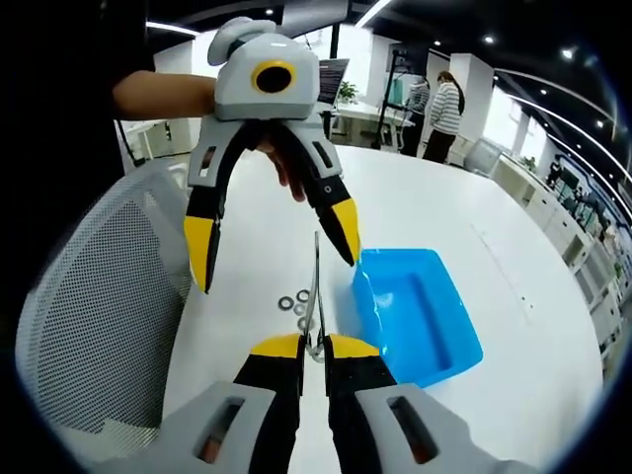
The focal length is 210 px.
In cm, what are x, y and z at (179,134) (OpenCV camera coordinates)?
(-220.0, -170.8, 247.1)

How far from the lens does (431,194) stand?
0.514 metres

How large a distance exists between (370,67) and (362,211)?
429.6 cm

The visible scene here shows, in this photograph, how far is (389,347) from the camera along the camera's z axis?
206mm

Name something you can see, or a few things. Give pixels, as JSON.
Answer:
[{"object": "tweezers", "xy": [316, 286]}]

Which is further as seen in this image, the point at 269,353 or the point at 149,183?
the point at 149,183

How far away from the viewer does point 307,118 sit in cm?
15.4

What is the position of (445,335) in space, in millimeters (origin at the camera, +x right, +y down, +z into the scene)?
(161, 117, 207)

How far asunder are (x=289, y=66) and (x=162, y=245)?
26.8 centimetres

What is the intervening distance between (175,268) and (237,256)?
0.325ft

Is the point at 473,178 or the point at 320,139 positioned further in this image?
the point at 473,178

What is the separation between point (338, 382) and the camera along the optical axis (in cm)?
6.4

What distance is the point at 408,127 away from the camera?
2.008 meters

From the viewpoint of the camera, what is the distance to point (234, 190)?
0.427 metres

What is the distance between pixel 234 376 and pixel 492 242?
575 millimetres

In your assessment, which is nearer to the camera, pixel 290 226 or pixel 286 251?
pixel 286 251

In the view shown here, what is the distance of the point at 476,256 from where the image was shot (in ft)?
1.115

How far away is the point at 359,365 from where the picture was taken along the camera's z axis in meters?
0.074
